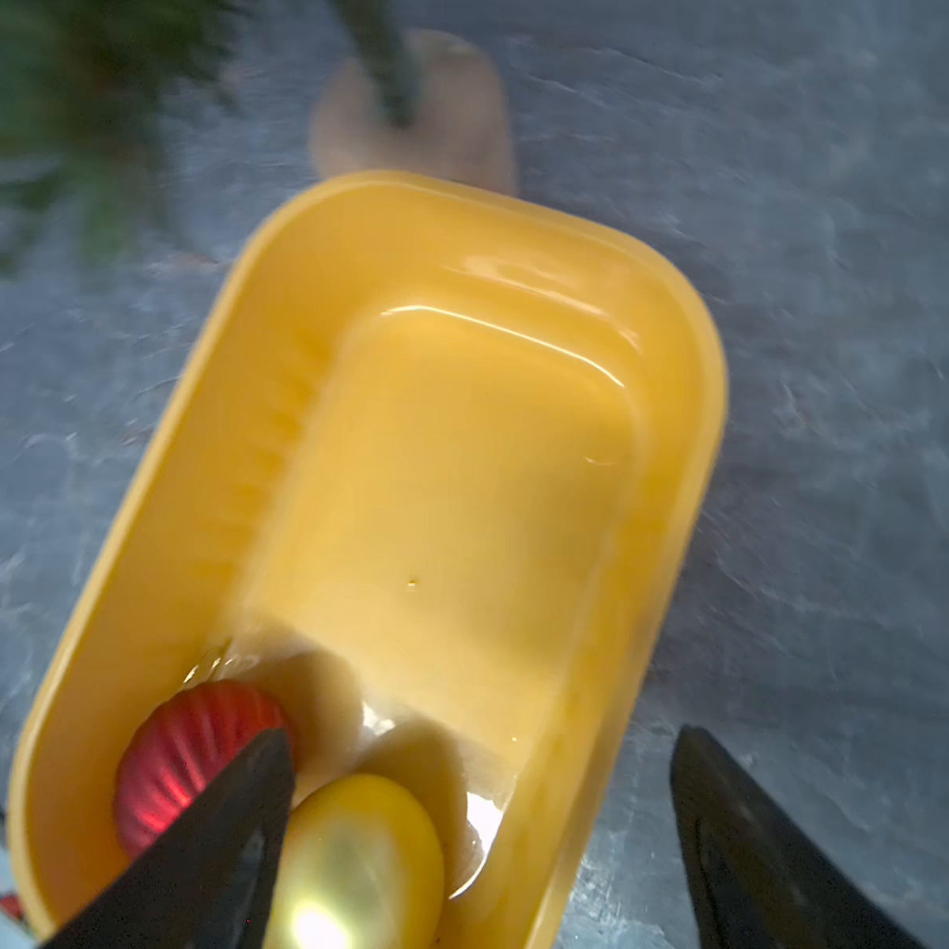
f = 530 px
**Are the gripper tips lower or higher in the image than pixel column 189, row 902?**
In the image, the gripper tips appear higher than pixel column 189, row 902.

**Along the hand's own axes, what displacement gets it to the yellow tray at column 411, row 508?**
Go 1.1 in left, 1.1 in down and 5.0 in forward.

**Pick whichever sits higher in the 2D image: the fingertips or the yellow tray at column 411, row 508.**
The yellow tray at column 411, row 508 is higher in the 2D image.

